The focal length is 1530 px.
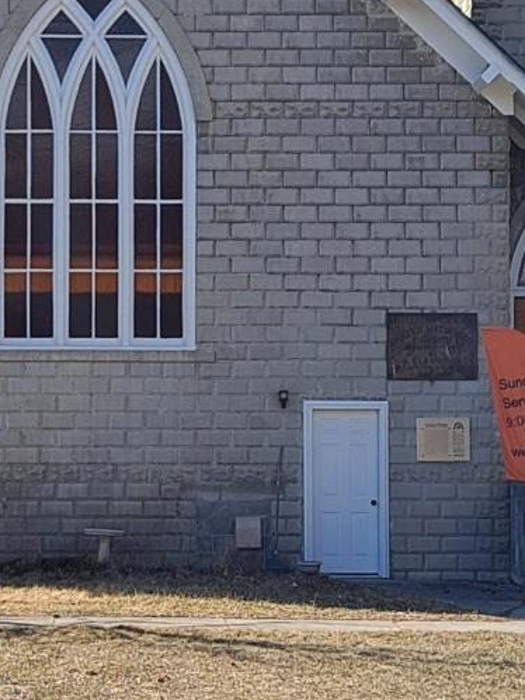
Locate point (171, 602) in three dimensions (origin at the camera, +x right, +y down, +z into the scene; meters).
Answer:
(-0.88, 2.45, 14.76)

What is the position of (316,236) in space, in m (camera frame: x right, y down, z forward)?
(0.61, -1.29, 17.36)

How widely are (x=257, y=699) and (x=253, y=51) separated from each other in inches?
357

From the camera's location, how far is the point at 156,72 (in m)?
17.4

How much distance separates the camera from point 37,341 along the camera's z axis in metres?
17.2

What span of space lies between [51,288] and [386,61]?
4.60 m

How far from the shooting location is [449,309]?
17.4m

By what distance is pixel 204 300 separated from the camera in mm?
17247

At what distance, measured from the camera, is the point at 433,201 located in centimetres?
1746

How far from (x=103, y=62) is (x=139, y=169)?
129 cm

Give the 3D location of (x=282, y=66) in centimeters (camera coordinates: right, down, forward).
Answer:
(23, -322, 1740)

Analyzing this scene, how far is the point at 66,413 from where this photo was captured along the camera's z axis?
17111 millimetres

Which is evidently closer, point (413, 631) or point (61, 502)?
point (413, 631)

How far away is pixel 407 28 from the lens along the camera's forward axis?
686 inches

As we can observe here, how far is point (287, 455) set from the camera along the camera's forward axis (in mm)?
17274

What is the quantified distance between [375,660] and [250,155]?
7135 millimetres

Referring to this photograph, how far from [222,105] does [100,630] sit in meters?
6.86

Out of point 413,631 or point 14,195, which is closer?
point 413,631

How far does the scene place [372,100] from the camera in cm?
1746

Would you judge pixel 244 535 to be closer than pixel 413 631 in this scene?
No

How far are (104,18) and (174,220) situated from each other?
2449 mm
